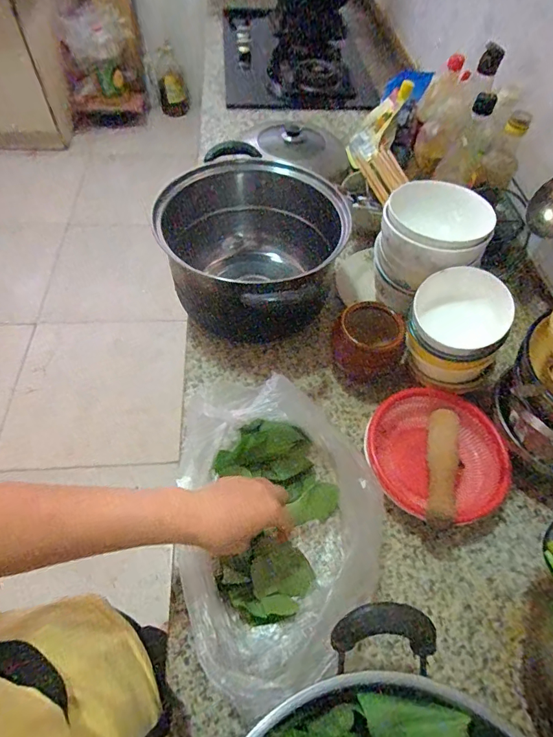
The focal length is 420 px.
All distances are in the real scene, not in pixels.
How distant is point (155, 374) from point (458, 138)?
1.390m

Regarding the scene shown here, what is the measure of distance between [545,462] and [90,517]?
0.509 meters

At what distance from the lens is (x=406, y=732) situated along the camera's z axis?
1.149ft

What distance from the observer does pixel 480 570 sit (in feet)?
1.675

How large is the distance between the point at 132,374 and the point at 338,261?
124.2 centimetres

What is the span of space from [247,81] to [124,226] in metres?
1.038

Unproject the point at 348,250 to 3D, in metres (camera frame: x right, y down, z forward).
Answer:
(0.139, -0.229, 0.816)

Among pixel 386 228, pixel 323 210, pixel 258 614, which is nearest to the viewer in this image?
pixel 258 614

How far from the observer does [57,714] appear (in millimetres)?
261

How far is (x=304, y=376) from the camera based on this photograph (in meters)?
0.655

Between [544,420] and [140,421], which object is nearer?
[544,420]

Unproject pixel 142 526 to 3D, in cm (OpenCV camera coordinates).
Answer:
(-11.4, 13.5, 35.8)

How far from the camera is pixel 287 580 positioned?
487mm

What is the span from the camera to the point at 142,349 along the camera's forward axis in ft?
5.896

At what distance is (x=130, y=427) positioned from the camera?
172.8cm

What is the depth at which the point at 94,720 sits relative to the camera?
32.3 centimetres

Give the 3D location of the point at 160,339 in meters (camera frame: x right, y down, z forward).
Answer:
(-0.491, -0.122, 1.772)

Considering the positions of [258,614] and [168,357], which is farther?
[168,357]

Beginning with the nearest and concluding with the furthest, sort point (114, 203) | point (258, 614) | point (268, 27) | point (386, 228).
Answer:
point (258, 614)
point (386, 228)
point (268, 27)
point (114, 203)

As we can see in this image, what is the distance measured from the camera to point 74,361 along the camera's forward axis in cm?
177.0

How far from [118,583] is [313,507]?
907 millimetres

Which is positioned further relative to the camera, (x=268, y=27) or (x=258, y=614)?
(x=268, y=27)

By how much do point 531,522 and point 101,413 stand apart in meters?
1.586
